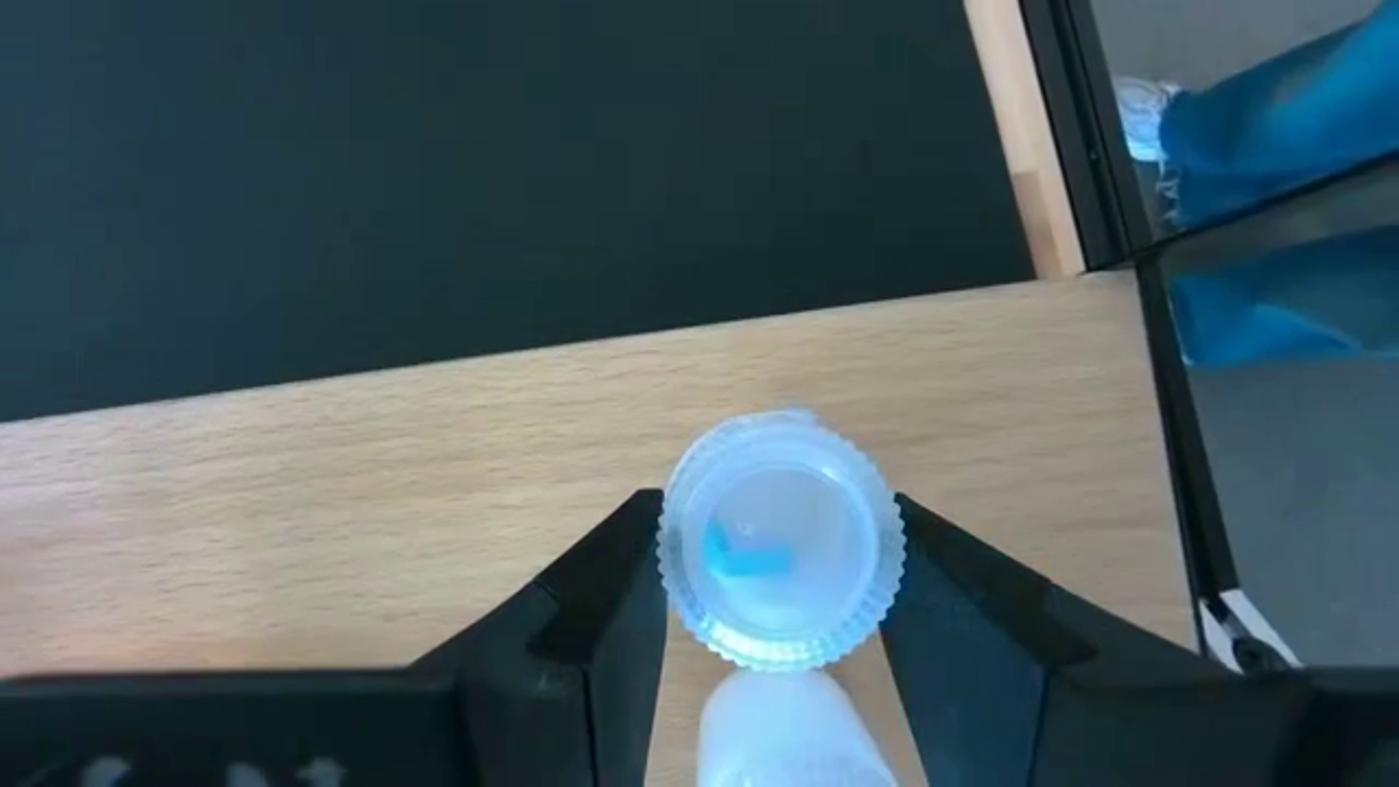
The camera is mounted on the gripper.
Would you mind estimating how wide the white cap at pixel (779, 549) is (cm)? Leave out the unit. -> 3.1
From the camera, how far is the white bottle at pixel (766, 711) (cm)? Leave out the unit. -> 13.4
